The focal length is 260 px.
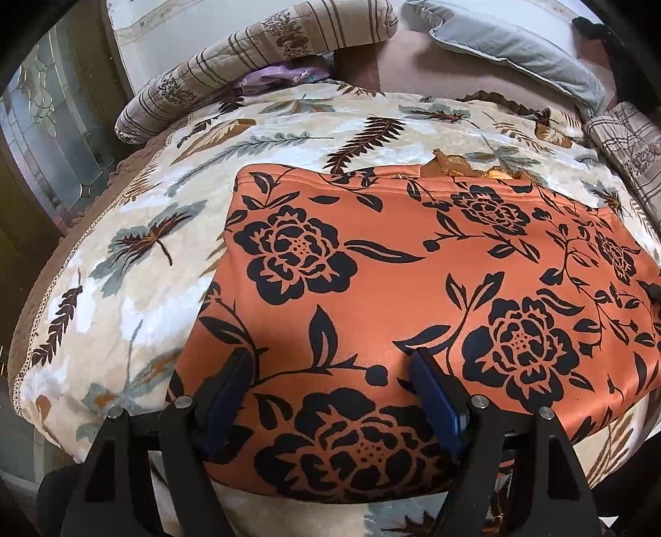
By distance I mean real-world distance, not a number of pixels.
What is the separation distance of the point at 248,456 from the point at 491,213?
23.8cm

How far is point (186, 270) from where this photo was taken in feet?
0.604

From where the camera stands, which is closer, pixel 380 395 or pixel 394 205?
pixel 380 395

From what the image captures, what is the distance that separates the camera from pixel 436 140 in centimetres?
31.3

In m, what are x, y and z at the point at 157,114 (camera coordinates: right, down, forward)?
(-0.429, -0.396, 0.435)

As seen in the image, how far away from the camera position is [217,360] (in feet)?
0.363

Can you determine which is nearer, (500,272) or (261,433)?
(261,433)

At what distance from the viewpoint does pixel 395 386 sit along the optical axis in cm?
10.5

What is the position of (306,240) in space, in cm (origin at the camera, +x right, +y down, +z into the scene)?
(-1.5, -1.8, 16.2)

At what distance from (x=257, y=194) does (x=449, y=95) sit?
1.865 feet

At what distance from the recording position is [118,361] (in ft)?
0.448

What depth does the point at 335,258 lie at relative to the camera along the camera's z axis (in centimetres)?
15.3

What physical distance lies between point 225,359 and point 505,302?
0.515ft

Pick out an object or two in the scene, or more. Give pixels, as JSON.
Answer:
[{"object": "glass-panelled door", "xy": [44, 136]}, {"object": "grey pillow", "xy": [517, 49]}]

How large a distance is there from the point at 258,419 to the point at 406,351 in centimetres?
7.7

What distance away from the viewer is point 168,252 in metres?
0.199

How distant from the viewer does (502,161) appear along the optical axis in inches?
11.13
